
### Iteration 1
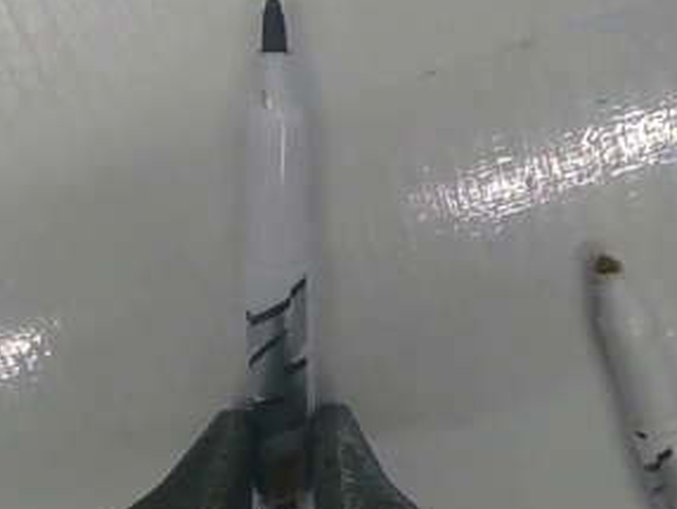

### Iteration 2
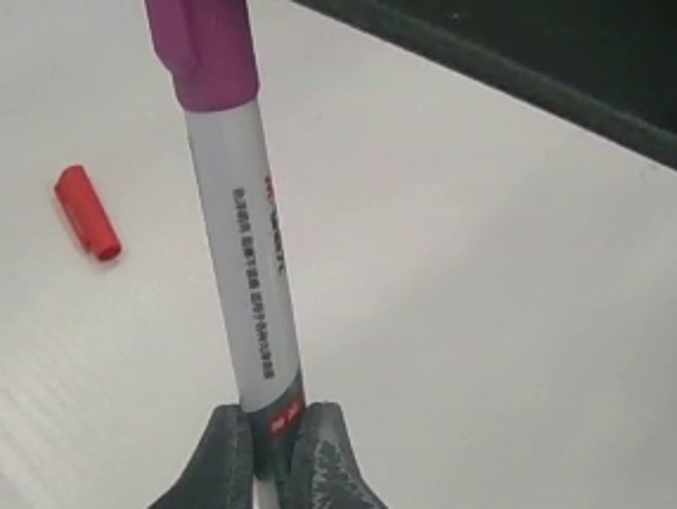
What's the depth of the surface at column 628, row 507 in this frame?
37.6 cm
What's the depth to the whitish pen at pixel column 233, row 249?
12.6 cm
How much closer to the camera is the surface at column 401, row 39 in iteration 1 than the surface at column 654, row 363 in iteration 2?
30.6 cm
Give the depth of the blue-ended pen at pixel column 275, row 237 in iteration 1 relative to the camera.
12.9 cm
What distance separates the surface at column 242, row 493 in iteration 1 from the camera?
13.1 cm
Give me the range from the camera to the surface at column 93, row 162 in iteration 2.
38.9 cm
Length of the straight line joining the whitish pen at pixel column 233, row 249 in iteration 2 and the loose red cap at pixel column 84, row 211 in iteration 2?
25.1 cm
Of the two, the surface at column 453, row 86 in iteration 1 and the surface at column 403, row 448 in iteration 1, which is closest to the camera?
The surface at column 453, row 86 in iteration 1
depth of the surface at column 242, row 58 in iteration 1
12.5 cm
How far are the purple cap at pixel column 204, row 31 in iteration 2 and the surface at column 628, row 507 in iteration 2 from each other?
32.4 cm
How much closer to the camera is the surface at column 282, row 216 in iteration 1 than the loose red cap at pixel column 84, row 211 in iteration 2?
23.4 cm
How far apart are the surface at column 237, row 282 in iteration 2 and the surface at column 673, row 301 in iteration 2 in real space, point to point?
38.1 cm
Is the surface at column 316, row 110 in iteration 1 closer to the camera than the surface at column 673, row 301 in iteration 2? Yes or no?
Yes
